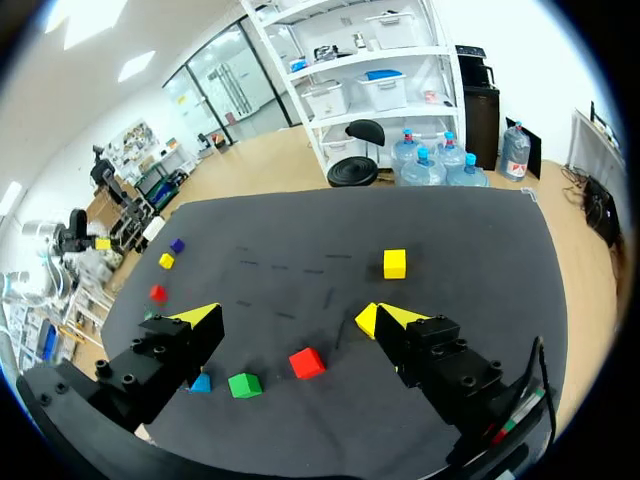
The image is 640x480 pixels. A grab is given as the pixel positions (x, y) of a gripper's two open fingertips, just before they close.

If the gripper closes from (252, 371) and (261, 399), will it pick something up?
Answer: Yes

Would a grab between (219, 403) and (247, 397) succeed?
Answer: No

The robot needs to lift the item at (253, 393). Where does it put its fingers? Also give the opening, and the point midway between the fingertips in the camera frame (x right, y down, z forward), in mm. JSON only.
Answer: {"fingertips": [[229, 395], [273, 380]], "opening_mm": 79, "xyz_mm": [-78, 219, 229]}

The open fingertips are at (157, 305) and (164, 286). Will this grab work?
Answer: Yes

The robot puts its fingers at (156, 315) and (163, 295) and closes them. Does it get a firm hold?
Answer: No

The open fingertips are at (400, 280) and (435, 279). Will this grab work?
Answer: No

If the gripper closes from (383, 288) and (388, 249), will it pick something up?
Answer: Yes

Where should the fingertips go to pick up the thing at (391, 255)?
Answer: [[377, 268], [412, 267]]

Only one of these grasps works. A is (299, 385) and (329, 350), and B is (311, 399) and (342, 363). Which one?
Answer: A

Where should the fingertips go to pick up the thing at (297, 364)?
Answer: [[293, 373], [328, 356]]

